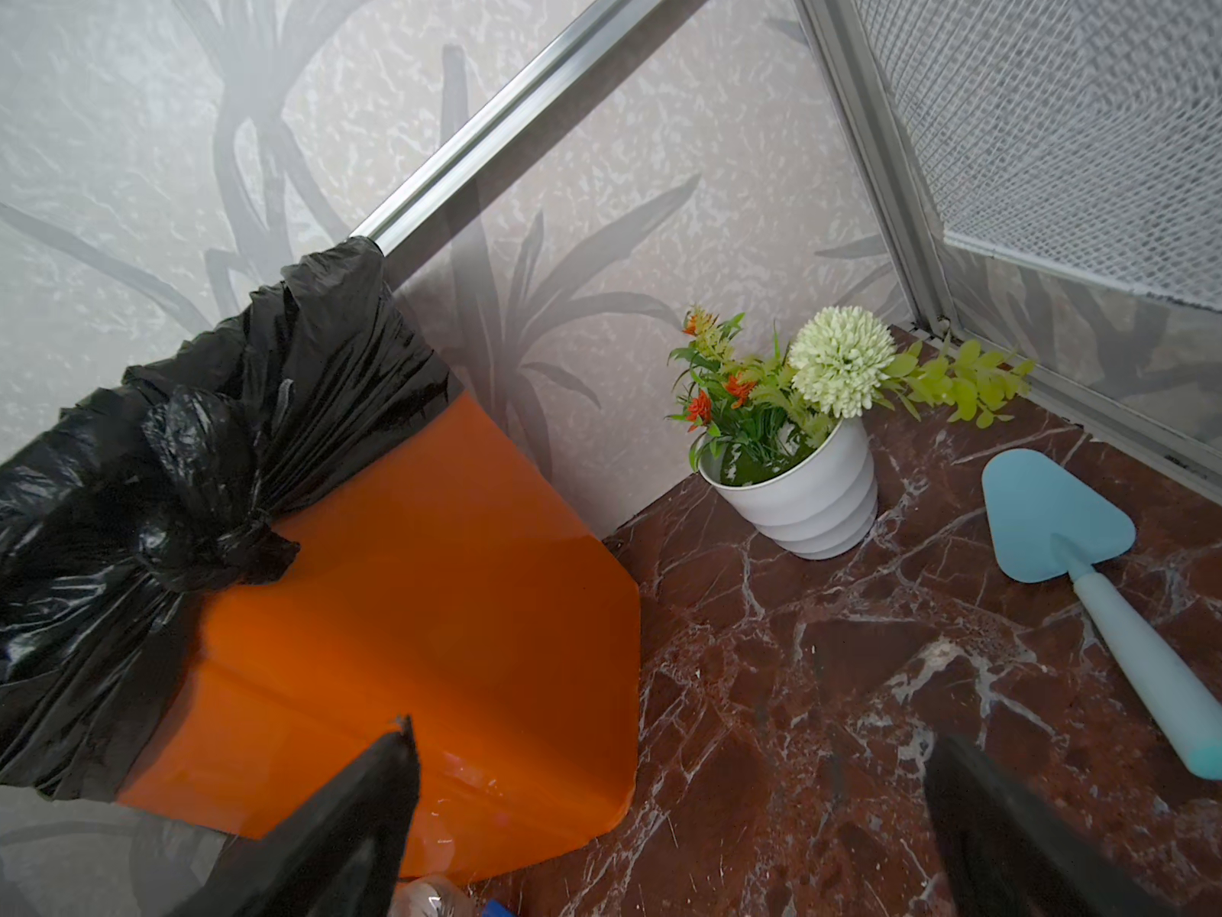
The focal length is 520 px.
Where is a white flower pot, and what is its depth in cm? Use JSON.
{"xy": [813, 507], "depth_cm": 37.7}
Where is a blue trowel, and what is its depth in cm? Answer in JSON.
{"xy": [1058, 526], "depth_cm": 33.4}
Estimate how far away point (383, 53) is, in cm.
41.9
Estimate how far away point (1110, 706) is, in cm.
26.9
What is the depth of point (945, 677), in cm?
32.3
